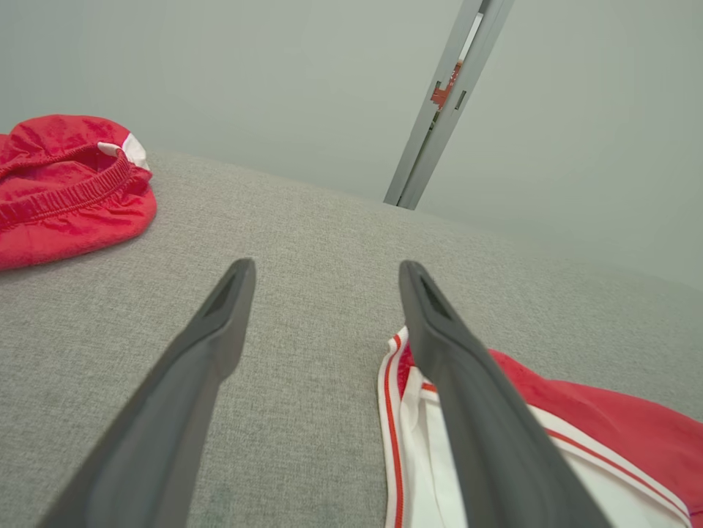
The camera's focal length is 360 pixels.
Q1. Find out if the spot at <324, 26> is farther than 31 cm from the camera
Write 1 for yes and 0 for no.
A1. 1

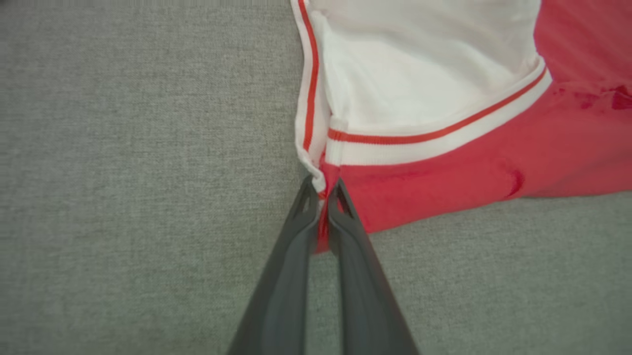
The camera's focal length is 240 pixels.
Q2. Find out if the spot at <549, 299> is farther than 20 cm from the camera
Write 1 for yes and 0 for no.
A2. 0

